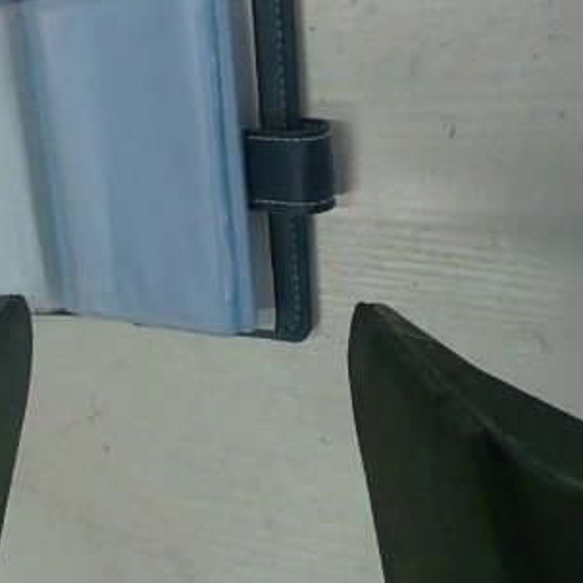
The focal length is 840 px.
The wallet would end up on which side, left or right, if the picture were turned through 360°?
left
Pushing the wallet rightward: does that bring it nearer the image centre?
yes
